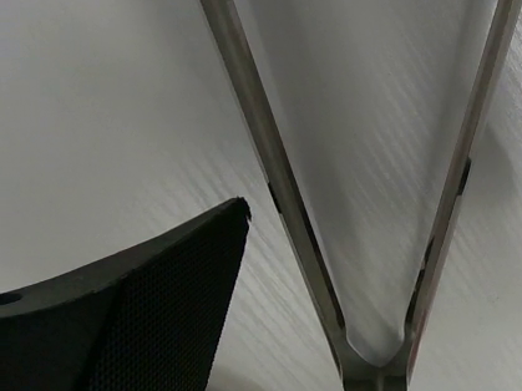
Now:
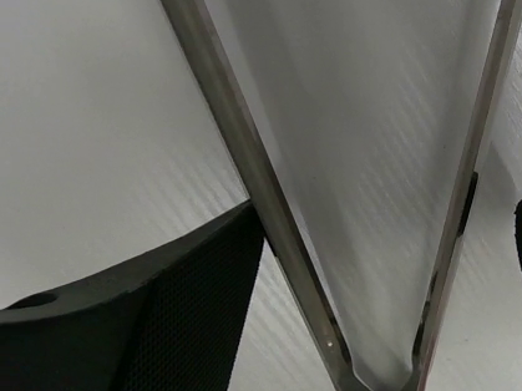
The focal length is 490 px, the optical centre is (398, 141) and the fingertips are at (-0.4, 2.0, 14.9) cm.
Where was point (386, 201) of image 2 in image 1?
[383, 179]
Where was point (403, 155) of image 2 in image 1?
[404, 131]
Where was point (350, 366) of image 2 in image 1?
[344, 334]
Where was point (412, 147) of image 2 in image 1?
[414, 124]
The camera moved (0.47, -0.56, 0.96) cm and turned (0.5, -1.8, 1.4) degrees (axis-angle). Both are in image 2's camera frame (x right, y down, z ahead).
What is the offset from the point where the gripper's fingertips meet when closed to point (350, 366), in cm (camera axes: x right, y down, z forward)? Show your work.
In image 1: (344, 334)
Lens distortion: small
Without the rotation = (344, 334) rotated by (-0.5, 1.8, -1.4) degrees = (364, 339)
Disparity in y = 339 - 366 = -27 px
Pixels from centre = 339 - 141 = 198 px
Depth = (focal length * move down - pixels from centre * move ahead) / disparity = (490 * (-0.56) - 198 * 0.96) / (-27) = (-274.4 - 190.08) / (-27) = -464.48 / (-27) = 17.2 cm
Right of the camera = (x - centre x) * depth / focal length = (350 - 398) * 17.2 / 490 = -1.7 cm
Down from the camera = (y - centre y) * depth / focal length = (366 - 141) * 17.2 / 490 = 7.9 cm
From the fingertips = (right, down, depth) - fingertips = (-1.7, 7.9, 17.2) - (-0.4, 2.0, 14.9) = (-1.3, 5.9, 2.3) cm
Would the fingertips close on that exact spot? no
